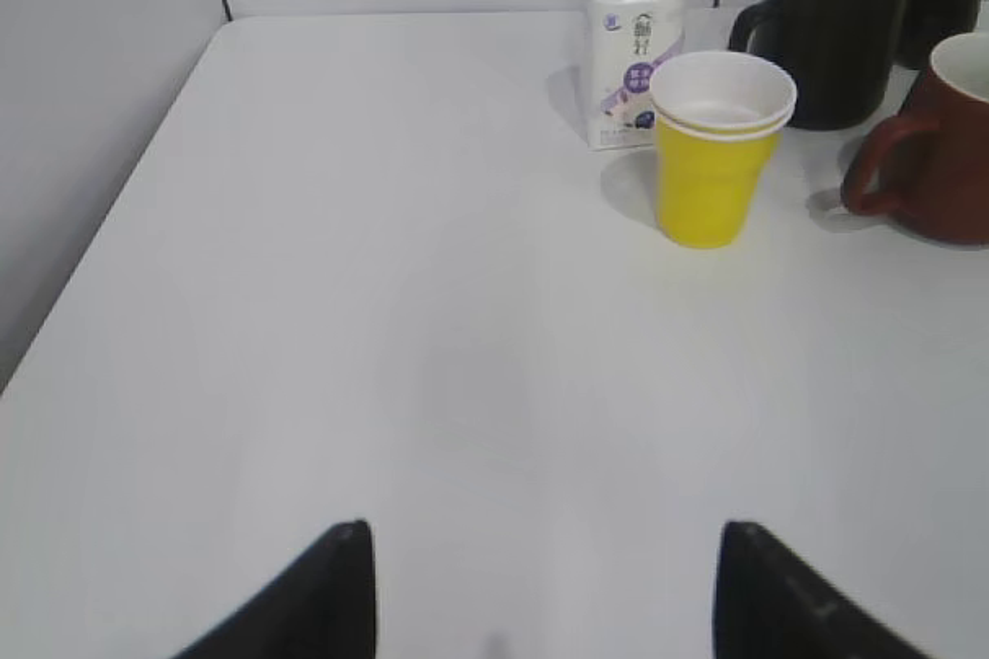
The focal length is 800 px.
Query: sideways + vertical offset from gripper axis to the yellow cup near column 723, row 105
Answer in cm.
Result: The gripper should go 10.3cm to the right and 4.7cm up.
